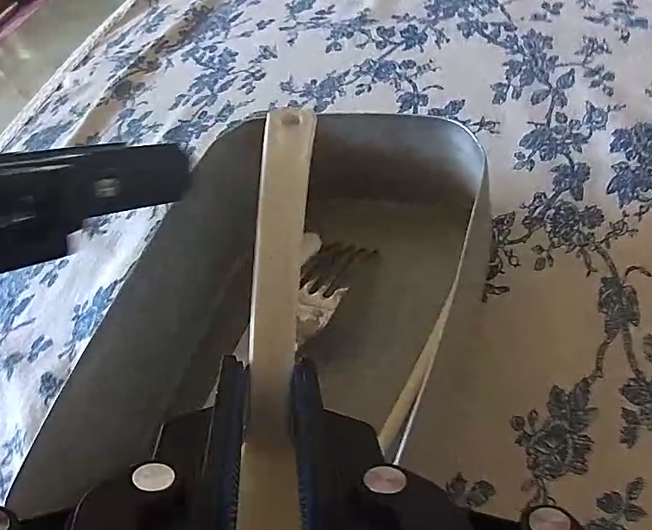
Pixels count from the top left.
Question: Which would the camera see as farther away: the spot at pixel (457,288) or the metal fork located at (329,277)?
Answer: metal fork located at (329,277)

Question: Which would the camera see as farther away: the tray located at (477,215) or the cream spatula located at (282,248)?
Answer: tray

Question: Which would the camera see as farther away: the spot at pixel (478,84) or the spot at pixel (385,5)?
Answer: spot at pixel (385,5)

